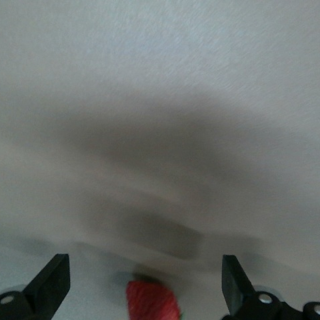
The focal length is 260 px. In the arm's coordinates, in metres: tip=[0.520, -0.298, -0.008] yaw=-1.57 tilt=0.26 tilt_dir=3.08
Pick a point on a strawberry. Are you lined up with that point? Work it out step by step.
Strawberry: pixel (151, 301)
Where the gripper would land: (146, 260)
Gap right in the picture ≈ 0.003 m
Gap up in the picture ≈ -0.019 m
Picture right, in the arm's axes = (cos(yaw), sin(yaw)) = (cos(-1.57), sin(-1.57)) = (0.001, -1.000)
Picture up, in the arm's axes = (-sin(yaw), cos(yaw)) = (1.000, 0.001)
Move = gap right · picture right + gap up · picture up = 0.003 · (0.001, -1.000) + (-0.019) · (1.000, 0.001) = (-0.019, -0.003) m
Goal = tip + move = (0.520, -0.298) + (-0.019, -0.003) = (0.501, -0.301) m
Distance to move = √((-0.019)² + (-0.003)²) = 0.019 m
Lined up (within 0.02 m)? 0.019 < 0.02, so yes
